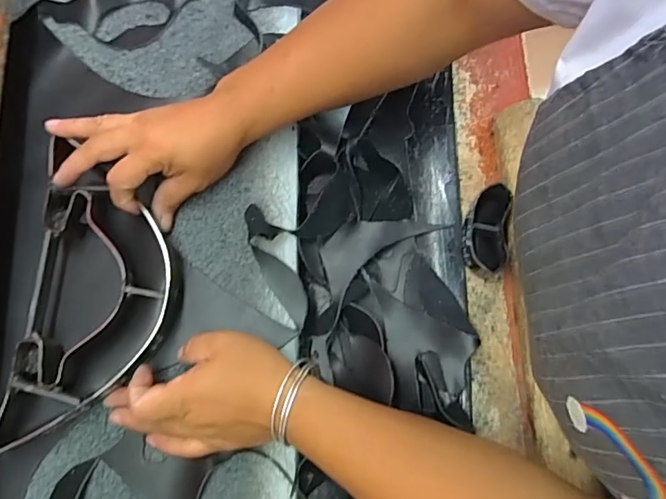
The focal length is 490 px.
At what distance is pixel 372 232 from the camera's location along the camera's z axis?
0.454m

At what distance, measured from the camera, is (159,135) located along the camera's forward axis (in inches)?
15.03

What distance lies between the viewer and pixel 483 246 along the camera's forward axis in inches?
16.91

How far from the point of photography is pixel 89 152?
1.271 feet

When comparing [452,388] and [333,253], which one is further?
[333,253]

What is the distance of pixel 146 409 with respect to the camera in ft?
1.133

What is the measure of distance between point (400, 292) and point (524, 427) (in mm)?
147

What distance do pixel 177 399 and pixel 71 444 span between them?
0.122 meters

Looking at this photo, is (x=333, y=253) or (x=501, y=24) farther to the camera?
(x=333, y=253)

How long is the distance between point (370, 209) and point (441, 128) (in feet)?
0.322

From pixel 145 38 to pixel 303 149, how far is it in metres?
0.192

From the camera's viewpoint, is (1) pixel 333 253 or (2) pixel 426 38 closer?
(2) pixel 426 38

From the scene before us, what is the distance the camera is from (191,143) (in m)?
0.386

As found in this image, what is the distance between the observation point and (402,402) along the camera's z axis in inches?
16.00

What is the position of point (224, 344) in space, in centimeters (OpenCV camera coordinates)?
(-8.0, 7.0, 35.8)

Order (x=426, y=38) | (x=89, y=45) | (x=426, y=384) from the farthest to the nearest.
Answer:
(x=89, y=45) → (x=426, y=384) → (x=426, y=38)

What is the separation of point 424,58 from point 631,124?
0.646 ft

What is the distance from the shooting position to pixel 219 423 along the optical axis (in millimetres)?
348

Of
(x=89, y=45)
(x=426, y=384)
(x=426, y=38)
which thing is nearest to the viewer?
(x=426, y=38)

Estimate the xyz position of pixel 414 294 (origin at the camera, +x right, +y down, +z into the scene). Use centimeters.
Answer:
(7.2, 4.0, 44.1)

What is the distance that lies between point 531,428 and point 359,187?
0.250m

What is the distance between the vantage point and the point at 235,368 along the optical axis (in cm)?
34.7

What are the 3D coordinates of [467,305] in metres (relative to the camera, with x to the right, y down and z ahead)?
(0.117, 0.049, 0.435)
